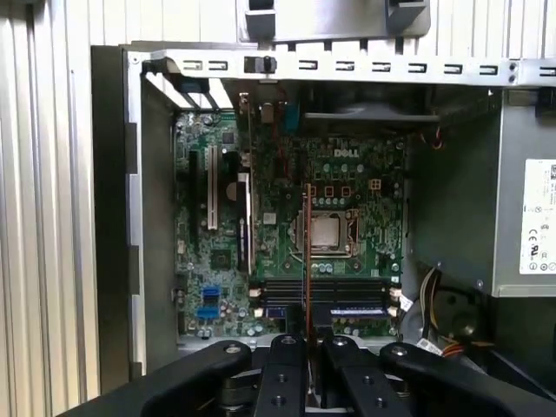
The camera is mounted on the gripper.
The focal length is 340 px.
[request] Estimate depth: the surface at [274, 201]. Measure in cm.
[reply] 37 cm.
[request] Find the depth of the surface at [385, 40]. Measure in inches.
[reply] Around 15 in.
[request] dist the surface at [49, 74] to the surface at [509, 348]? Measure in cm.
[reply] Roughly 57 cm.
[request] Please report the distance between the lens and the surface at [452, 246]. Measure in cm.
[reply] 29 cm, roughly.
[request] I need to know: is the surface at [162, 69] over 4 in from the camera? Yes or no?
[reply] yes
